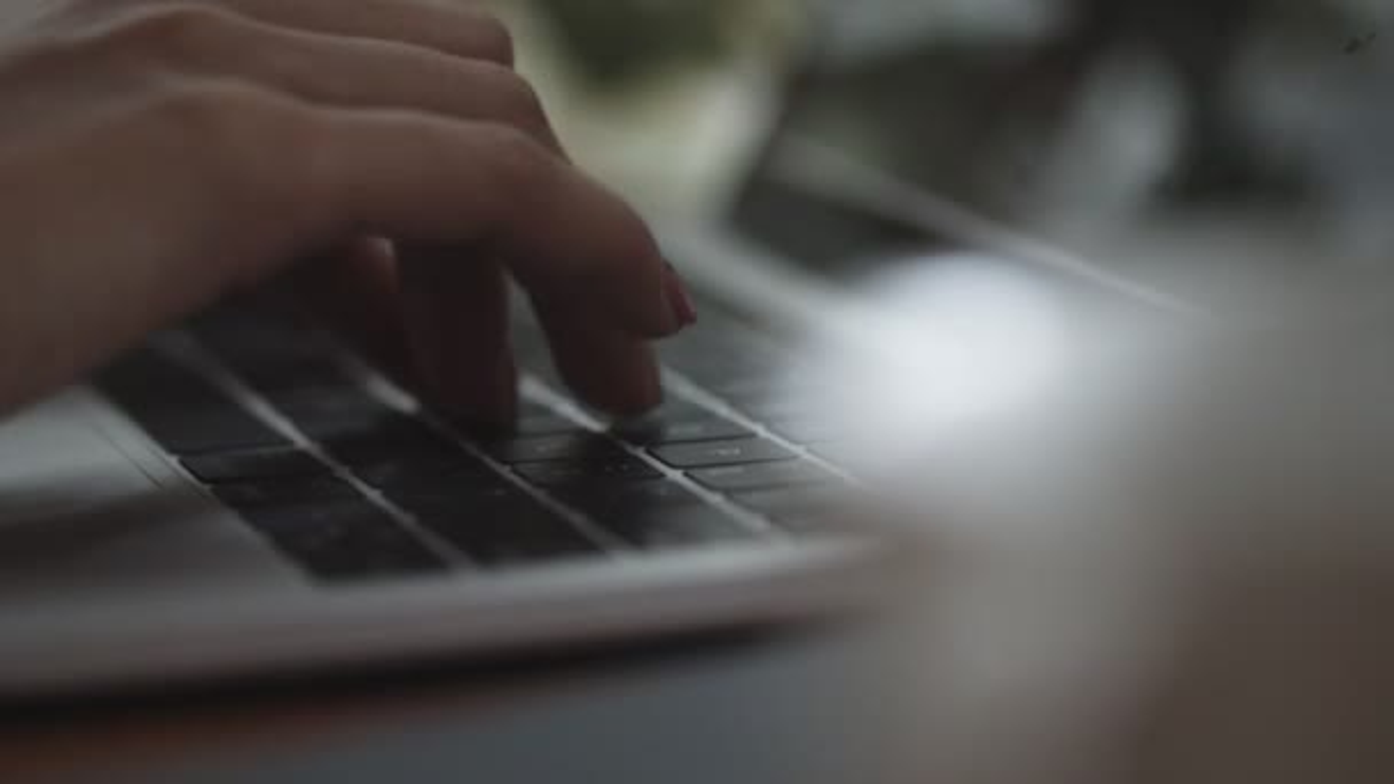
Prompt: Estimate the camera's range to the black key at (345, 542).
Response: ~13.8 inches

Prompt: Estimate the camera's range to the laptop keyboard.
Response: ~14.9 inches

